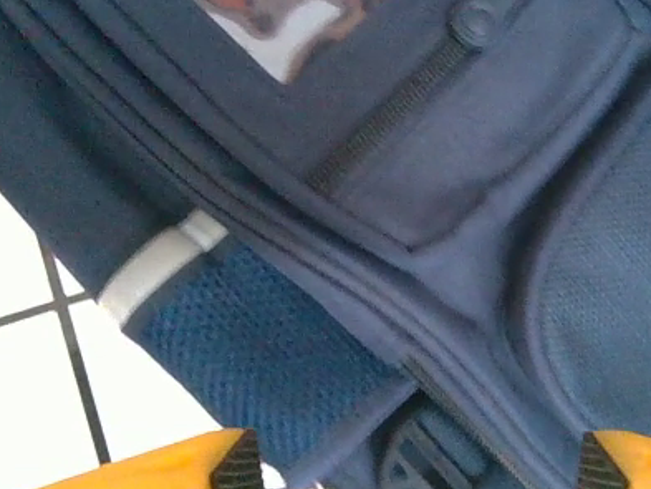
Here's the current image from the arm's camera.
Work out how far the gripper fingertips are from the black plastic buckle seen at (421, 478). Give it in mm. Leave out the unit. 97
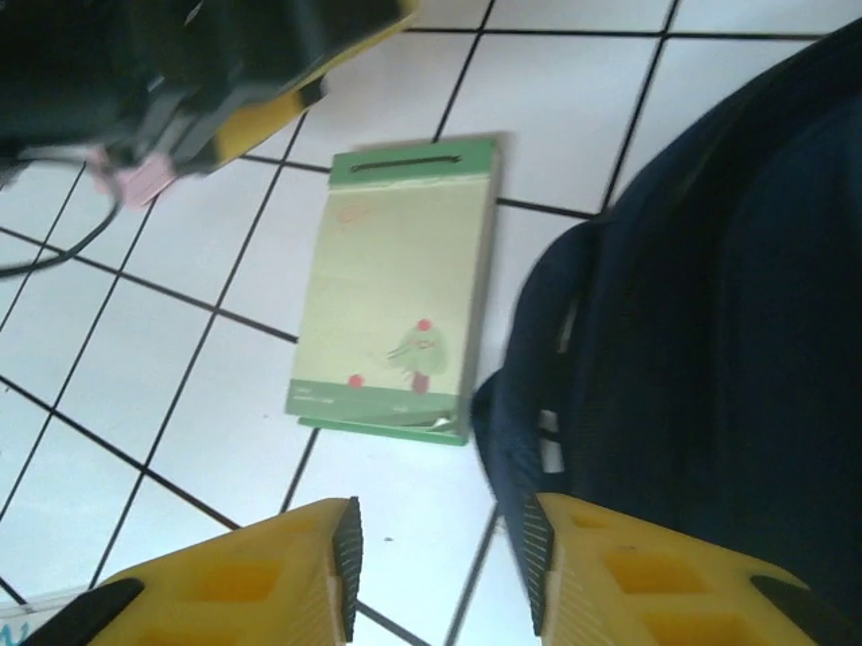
Work out how far the gripper fingertips are from the green notepad. Give it in mm. Leave out the unit. 168
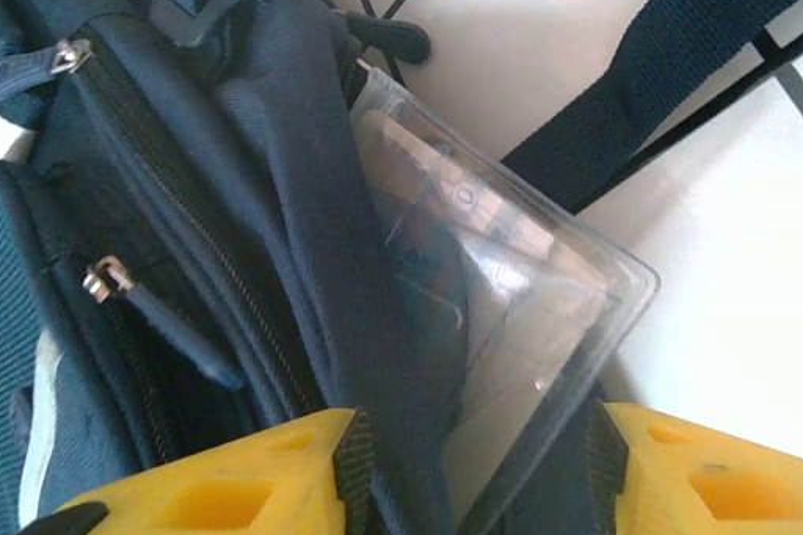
Work out how far the gripper fingertips are from the flat webbing strap seen at (748, 16). Give it in mm. Leave out the unit. 97
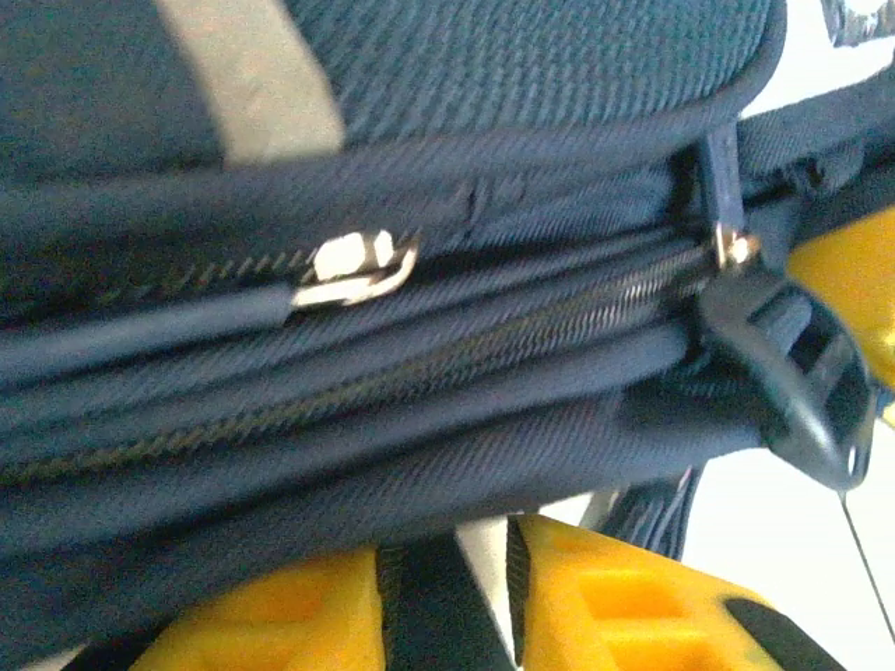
Work out how far the gripper fingertips are from the closed zip seen at (490, 343). Give it in mm. Leave out the unit. 37
